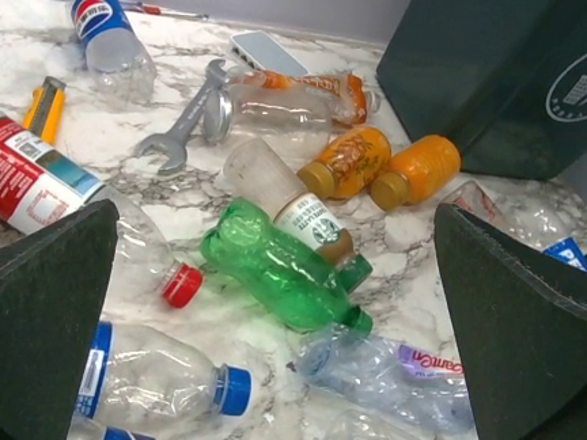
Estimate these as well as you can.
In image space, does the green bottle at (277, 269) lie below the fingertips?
yes
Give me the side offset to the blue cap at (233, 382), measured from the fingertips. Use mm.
37 to the left
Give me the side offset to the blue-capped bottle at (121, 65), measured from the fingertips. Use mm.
174 to the left
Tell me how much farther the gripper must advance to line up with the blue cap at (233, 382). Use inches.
1.0
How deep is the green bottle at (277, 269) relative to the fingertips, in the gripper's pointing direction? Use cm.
11.8
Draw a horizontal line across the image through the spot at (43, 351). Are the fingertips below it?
no
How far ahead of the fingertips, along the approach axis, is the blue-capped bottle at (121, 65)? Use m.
0.330
